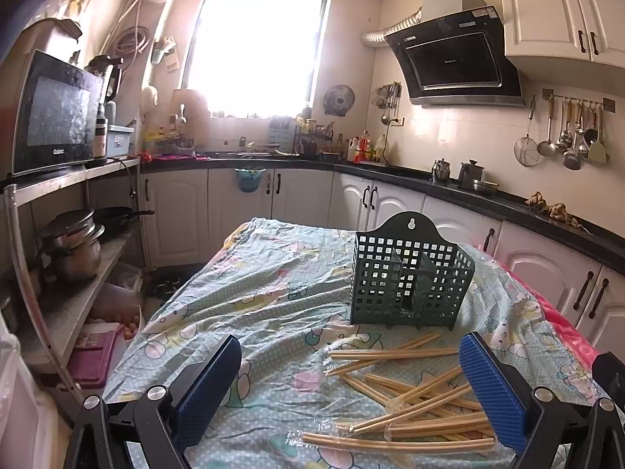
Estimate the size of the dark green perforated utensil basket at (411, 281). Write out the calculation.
Actual size ≈ 17.7 cm
Edge pixels: (409, 325), (416, 213)
Size in the image = √((416 − 409)² + (325 − 213)²) = 112 px
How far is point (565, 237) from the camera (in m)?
0.59
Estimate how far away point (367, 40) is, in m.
1.78
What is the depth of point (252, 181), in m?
1.41
